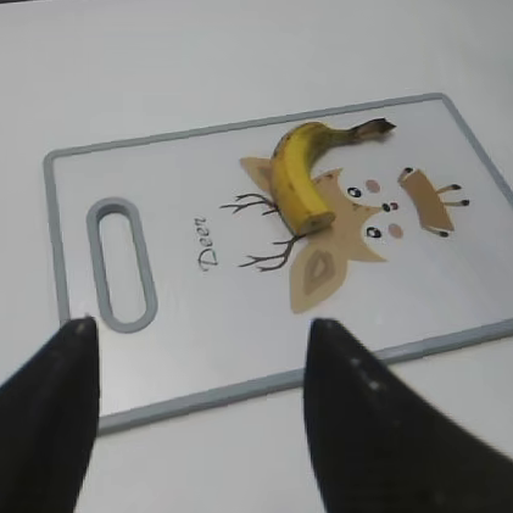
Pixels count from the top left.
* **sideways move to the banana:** Right: 3.1 inches.
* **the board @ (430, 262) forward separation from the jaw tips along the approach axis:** 12.0 inches.
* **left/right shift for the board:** Right: 6.9 inches.
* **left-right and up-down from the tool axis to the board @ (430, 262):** Right: 6.9 inches, down: 5.0 inches.
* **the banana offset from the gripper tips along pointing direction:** 12.0 inches.
